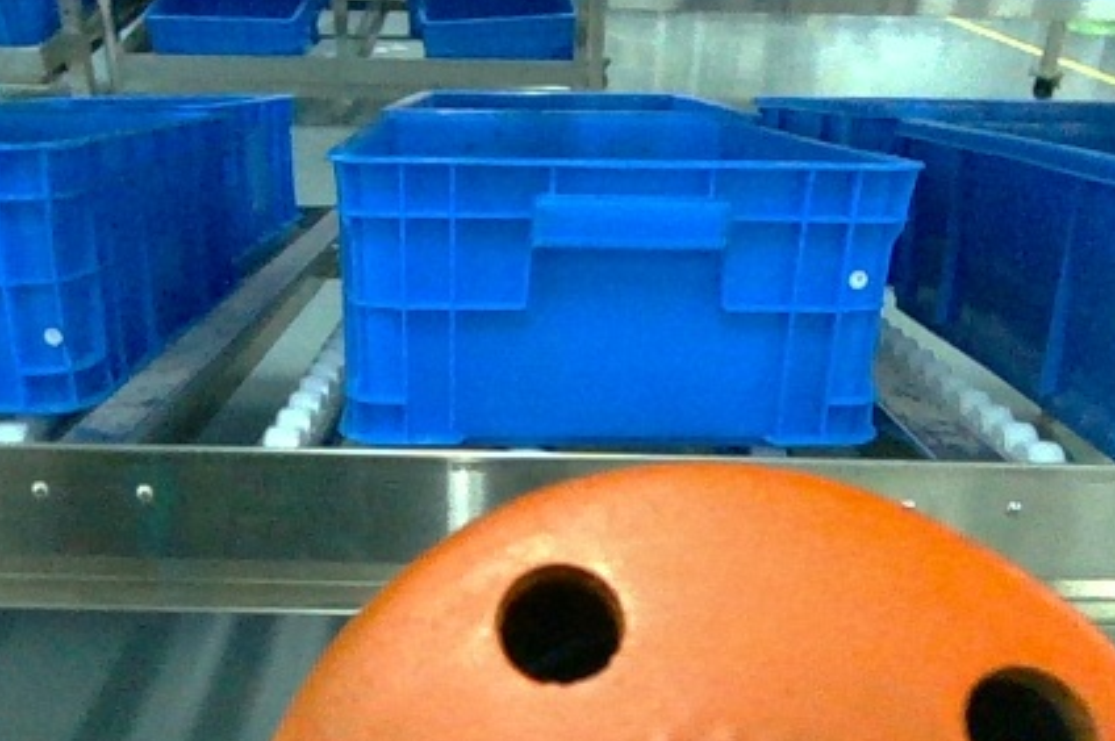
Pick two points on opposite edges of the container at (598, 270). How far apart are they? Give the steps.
Real size ≈ 29.4 cm
Opposite edges: (345, 270), (884, 270)
Size in pixels = 884 − 345 = 539 px
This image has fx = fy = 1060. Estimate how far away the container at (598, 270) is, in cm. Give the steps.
Distance from the camera = focal length × real size ÷ size in pixels = 1060 × 29.4 ÷ 539 = 57.8 cm
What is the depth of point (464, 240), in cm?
55.7
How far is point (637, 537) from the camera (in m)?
0.08
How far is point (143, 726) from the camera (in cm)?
94.9
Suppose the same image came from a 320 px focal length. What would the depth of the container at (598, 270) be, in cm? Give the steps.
Distance from the camera = focal length × real size ÷ size in pixels = 320 × 29.4 ÷ 539 = 17.5 cm
